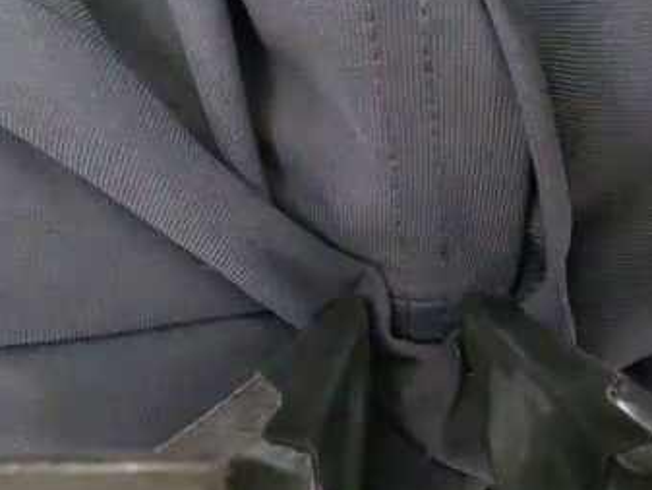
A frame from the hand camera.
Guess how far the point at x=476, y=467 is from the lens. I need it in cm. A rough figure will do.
About 10 centimetres from the camera.

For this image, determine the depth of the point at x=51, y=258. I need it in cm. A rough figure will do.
It's roughly 11 centimetres from the lens.

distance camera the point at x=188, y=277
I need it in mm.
The point at x=188, y=277 sits about 111 millimetres away.

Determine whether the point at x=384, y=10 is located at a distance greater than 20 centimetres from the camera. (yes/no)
no

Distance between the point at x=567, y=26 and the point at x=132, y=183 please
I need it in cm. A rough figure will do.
roughly 7 centimetres

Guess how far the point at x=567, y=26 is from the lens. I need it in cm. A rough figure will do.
It's about 9 centimetres away.

